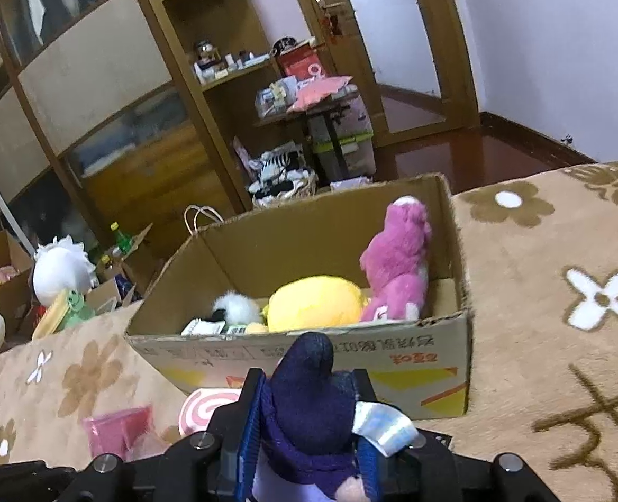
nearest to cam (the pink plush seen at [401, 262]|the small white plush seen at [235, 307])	The pink plush.
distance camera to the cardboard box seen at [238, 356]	18 cm.
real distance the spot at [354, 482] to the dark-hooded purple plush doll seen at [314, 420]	2 cm.
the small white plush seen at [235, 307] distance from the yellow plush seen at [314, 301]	10 cm.
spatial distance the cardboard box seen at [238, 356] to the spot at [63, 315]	78 cm.
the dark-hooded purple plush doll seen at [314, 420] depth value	8 cm.
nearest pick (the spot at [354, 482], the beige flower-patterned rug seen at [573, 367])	The spot at [354, 482].
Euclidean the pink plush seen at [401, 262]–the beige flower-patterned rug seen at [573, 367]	16 cm.
